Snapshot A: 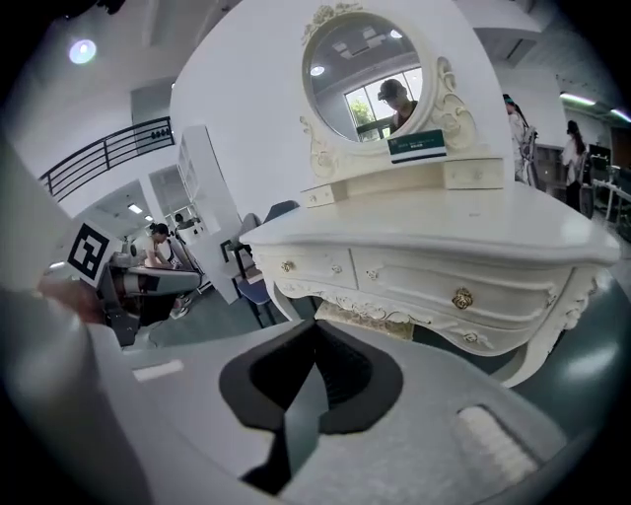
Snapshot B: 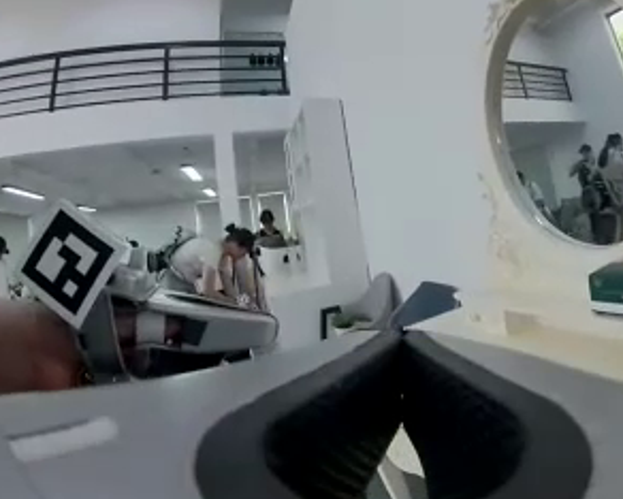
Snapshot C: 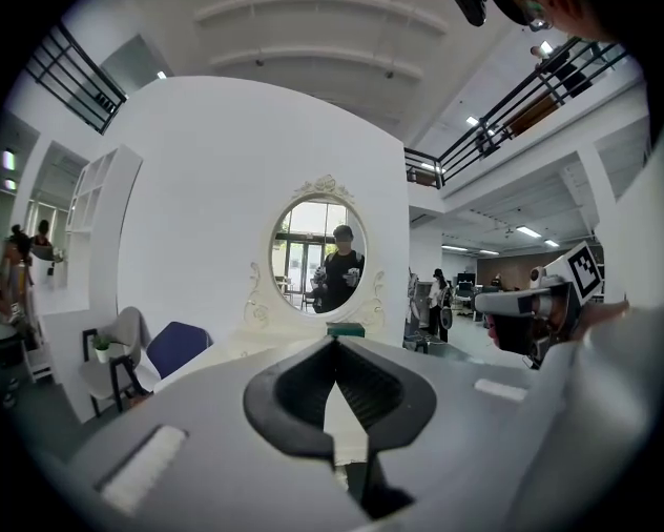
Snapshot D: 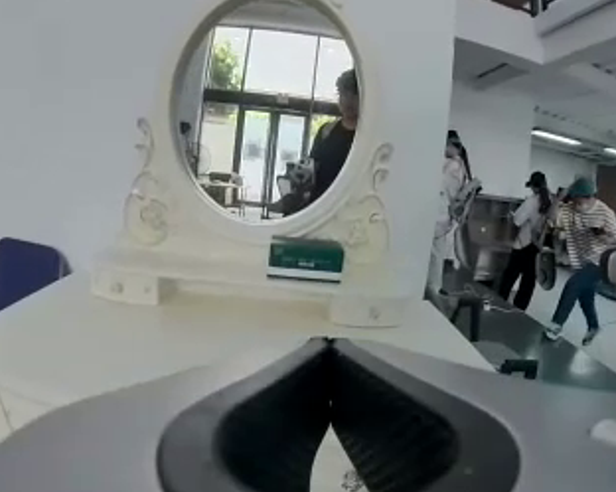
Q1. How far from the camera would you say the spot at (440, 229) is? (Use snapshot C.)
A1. The spot at (440, 229) lies at roughly 154 inches from the camera.

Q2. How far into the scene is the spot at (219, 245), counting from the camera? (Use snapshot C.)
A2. From the look of it, the spot at (219, 245) is 26 inches from the camera.

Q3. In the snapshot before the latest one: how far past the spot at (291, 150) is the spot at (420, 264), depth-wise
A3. Subtracting the depth of the spot at (291, 150) from that of the spot at (420, 264) gives 121 inches.

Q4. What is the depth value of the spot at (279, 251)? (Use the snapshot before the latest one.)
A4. The depth of the spot at (279, 251) is 27 inches.

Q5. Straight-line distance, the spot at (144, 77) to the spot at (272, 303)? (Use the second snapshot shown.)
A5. The spot at (144, 77) and the spot at (272, 303) are 131 inches apart.

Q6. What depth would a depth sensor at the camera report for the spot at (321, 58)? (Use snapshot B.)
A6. The spot at (321, 58) sits 86 inches from the camera.

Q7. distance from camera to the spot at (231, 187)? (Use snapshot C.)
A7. The spot at (231, 187) is at a depth of 27 inches.

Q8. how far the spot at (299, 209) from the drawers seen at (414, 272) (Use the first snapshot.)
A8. Measured in 3D, the distance from the spot at (299, 209) to the drawers seen at (414, 272) is 23 inches.

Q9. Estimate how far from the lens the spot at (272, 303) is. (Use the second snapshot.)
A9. The camera sees the spot at (272, 303) at a depth of 72 inches.

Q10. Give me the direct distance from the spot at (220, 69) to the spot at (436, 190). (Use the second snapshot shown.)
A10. The distance from the spot at (220, 69) to the spot at (436, 190) is 141 inches.

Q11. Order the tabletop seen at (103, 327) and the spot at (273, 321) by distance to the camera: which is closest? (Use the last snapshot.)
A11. The tabletop seen at (103, 327) and the spot at (273, 321) differ in depth, and the closer of them is the tabletop seen at (103, 327).

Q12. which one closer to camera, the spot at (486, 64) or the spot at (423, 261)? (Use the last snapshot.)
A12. Between the spot at (486, 64) and the spot at (423, 261), the one that comes first in depth is the spot at (423, 261).

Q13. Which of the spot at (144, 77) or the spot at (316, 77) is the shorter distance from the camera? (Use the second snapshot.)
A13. Depth-wise, of the spot at (144, 77) and the spot at (316, 77), the nearer is the spot at (316, 77).

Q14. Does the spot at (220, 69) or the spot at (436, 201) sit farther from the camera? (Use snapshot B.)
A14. Comparing the spot at (220, 69) with the spot at (436, 201), the object at greater depth is the spot at (220, 69).

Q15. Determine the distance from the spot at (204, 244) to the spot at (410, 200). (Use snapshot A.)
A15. Straight-line distance, the spot at (204, 244) to the spot at (410, 200): 61 inches.

